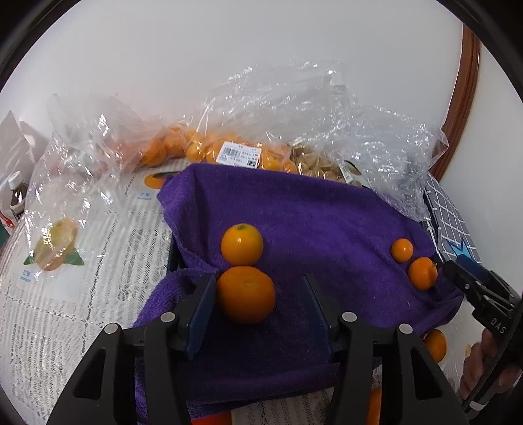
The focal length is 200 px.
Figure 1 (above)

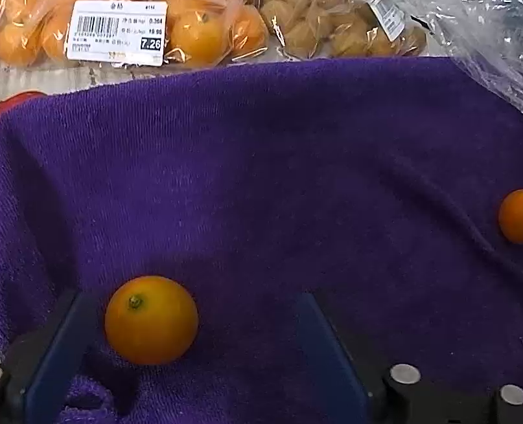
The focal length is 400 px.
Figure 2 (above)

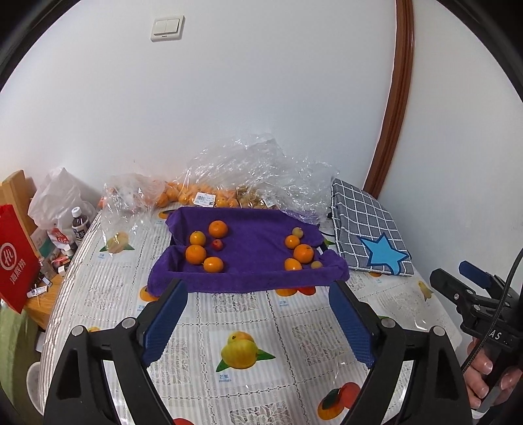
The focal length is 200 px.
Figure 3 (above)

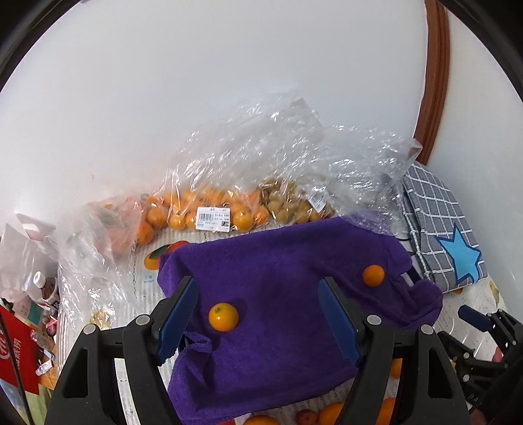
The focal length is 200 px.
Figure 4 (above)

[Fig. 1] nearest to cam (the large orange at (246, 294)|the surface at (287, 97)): The large orange at (246, 294).
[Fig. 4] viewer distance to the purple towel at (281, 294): 25 cm.
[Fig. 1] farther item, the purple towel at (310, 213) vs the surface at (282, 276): The purple towel at (310, 213).
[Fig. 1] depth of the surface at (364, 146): 29 cm.
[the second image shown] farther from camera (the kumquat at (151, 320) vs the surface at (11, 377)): The kumquat at (151, 320).
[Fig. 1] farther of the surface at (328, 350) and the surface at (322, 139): The surface at (322, 139).
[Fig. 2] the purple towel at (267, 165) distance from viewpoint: 20 cm.
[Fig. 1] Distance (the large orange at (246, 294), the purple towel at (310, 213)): 16 cm.
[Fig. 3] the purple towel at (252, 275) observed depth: 34 cm.
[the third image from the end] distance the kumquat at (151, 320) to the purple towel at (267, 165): 10 cm.
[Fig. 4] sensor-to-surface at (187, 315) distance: 9 cm.
